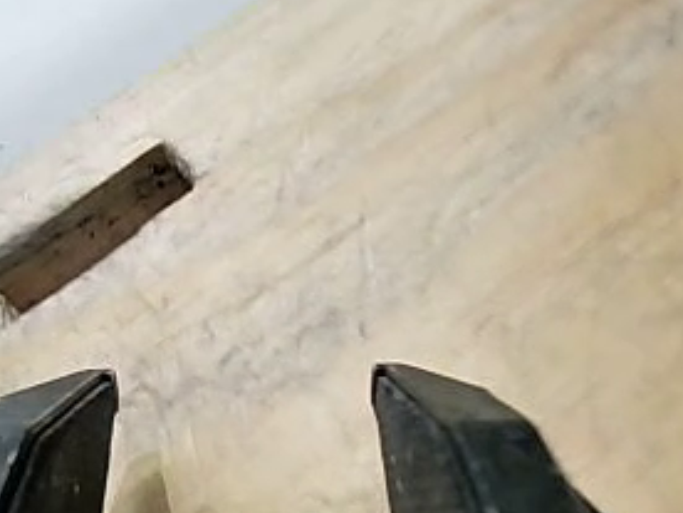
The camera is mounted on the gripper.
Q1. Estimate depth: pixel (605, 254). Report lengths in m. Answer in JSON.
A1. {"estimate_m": 0.119}

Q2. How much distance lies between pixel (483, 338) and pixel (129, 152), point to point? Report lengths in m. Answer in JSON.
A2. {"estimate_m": 0.080}

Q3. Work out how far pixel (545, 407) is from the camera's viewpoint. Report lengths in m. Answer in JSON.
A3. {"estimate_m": 0.104}

